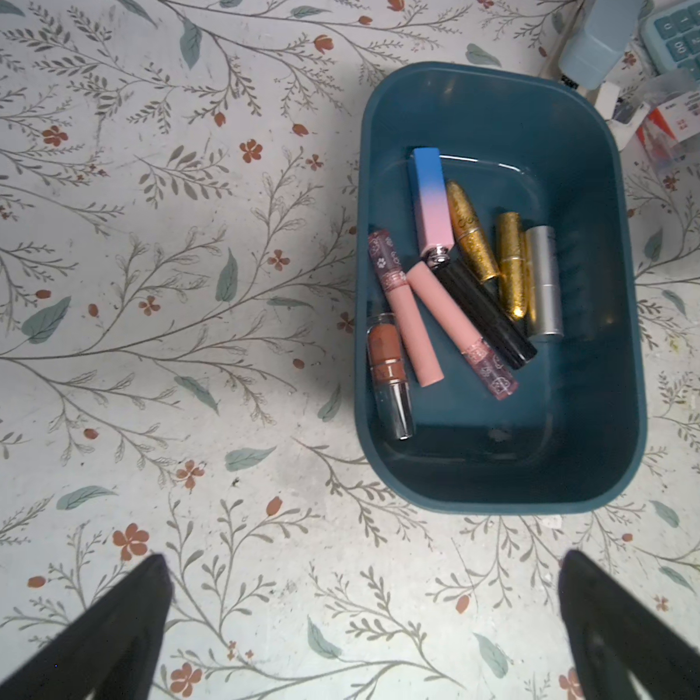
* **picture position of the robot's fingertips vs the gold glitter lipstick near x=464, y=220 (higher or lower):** lower
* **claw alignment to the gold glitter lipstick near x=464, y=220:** right by 7.3cm, up by 4.0cm
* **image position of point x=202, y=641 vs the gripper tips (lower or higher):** lower
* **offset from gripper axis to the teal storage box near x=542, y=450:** right by 12.5cm, down by 9.2cm
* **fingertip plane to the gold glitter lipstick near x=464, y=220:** 22.3cm
